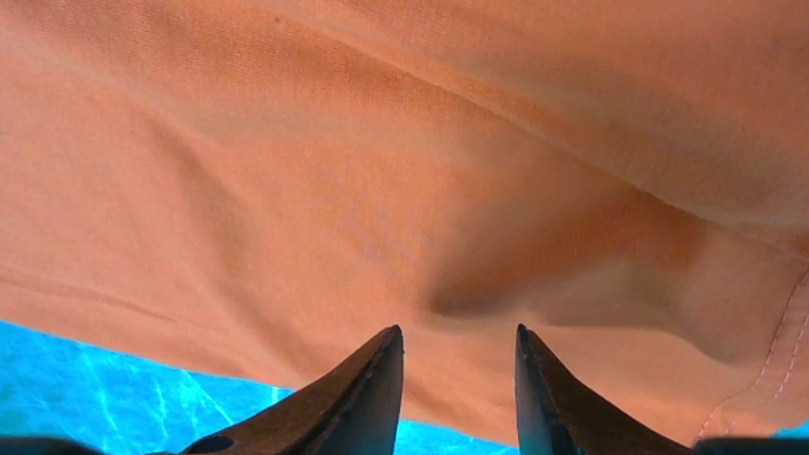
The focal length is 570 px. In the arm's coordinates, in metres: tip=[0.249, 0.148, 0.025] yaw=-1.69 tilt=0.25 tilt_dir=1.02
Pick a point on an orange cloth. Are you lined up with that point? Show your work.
Orange cloth: pixel (638, 141)
Going straight down, the gripper lands at: (466, 311)
Error right in the image ≈ 0.035 m
Error up in the image ≈ 0.058 m
Image right, in the arm's axes = (cos(yaw), sin(yaw)) = (cos(-1.69), sin(-1.69)) = (-0.119, -0.993)
Image up, in the arm's axes = (-sin(yaw), cos(yaw)) = (0.993, -0.119)
Move = error right × image right + error up × image up = 0.035 × (-0.119, -0.993) + 0.058 × (0.993, -0.119) = (0.053, -0.042) m
Goal = tip + move = (0.249, 0.148) + (0.053, -0.042) = (0.302, 0.106) m
Distance to move = √(0.053² + (-0.042)²) = 0.068 m
Lined up (within 0.02 m)? 0.068 ≥ 0.02, so no
